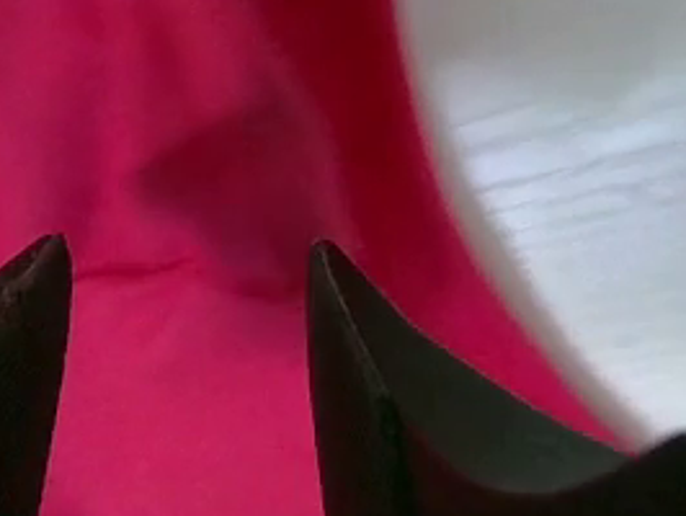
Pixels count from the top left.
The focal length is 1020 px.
[INFO] cloth position in the image: (24, 94)
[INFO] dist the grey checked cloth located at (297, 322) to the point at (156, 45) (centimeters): no grey checked cloth visible
